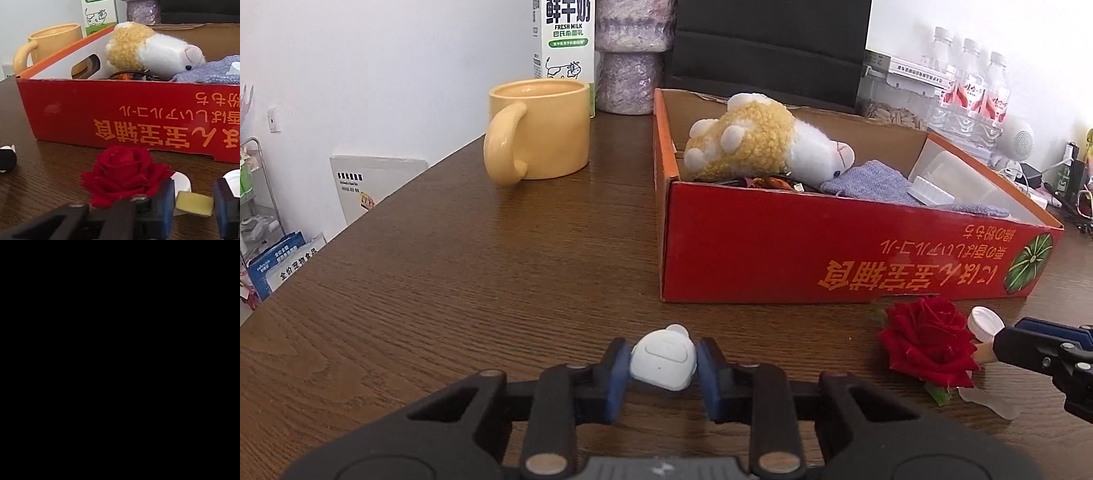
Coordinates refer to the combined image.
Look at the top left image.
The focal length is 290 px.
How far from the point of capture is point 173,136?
0.747 feet

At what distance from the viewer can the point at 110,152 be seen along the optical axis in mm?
200

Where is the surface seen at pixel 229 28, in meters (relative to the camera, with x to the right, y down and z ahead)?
(0.149, -0.129, 0.371)

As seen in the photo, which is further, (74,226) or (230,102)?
(230,102)

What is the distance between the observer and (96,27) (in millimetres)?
619

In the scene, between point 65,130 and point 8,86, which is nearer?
point 65,130

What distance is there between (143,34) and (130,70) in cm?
4.4

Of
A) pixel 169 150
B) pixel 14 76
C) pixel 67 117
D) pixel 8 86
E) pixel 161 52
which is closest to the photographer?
pixel 169 150

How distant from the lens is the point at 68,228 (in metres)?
0.078

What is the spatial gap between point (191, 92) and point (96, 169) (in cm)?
8.7

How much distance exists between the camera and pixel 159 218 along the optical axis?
91 mm

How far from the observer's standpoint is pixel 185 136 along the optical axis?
0.223 m

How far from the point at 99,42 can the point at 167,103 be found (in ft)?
0.737

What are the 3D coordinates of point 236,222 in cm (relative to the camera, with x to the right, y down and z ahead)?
(3.6, 3.4, 8.4)

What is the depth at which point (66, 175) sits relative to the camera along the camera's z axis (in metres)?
0.246

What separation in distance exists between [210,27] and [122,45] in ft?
0.475

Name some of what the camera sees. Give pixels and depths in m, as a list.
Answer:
- small yellowish bottle [194, 203]: 0.131 m

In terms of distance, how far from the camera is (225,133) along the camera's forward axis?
206mm
